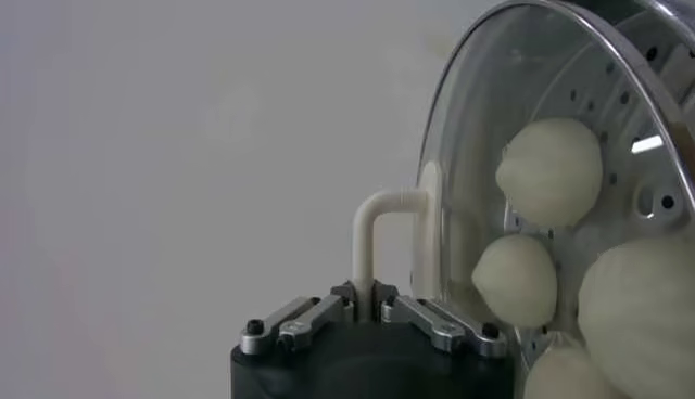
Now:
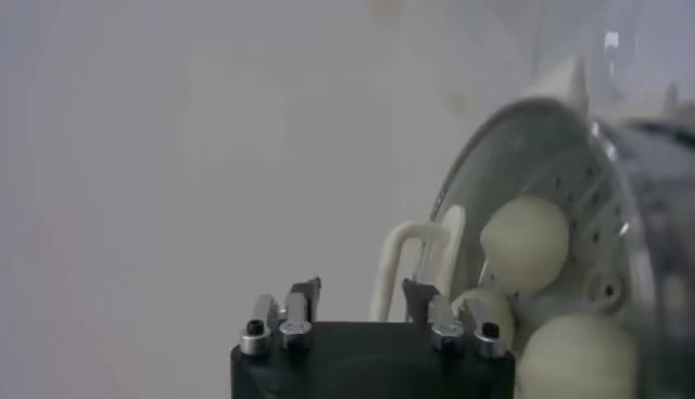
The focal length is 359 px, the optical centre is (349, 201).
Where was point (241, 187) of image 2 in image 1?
[226, 191]
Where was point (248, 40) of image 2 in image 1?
[186, 34]
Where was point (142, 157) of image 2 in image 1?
[115, 191]
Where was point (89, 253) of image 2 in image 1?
[92, 305]
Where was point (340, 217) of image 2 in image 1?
[339, 193]
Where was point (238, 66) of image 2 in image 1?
[184, 65]
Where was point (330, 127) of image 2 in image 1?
[301, 101]
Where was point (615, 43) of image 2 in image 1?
out of view
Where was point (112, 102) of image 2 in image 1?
[65, 143]
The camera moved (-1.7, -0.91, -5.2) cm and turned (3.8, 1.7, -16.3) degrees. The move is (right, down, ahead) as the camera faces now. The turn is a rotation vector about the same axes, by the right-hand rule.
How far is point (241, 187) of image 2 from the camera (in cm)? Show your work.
Match in image 1: (226, 191)
Lens distortion: small
With the camera's turn undone = (226, 191) rotated by (-3.8, -1.7, 16.3) degrees = (219, 179)
Parallax in x = 219 - 241 = -22 px
Pixels from centre = 219 - 349 = -130 px
Depth = (focal length · move right - pixels from centre · move ahead) / parallax = (359 · (-1.7) - (-130) · (-5.2)) / (-22) = (-610.3 - 676) / (-22) = -1286.3 / (-22) = 58.5 cm
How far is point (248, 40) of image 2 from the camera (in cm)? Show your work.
Match in image 1: (186, 34)
Lens distortion: small
With the camera's turn undone = (186, 34) rotated by (-3.8, -1.7, 16.3) degrees = (228, 21)
Parallax in x = 228 - 248 = -20 px
Pixels from centre = 228 - 349 = -121 px
Depth = (focal length · move right - pixels from centre · move ahead) / parallax = (359 · (-1.7) - (-121) · (-5.2)) / (-20) = (-610.3 - 629.2) / (-20) = -1239.5 / (-20) = 62.0 cm
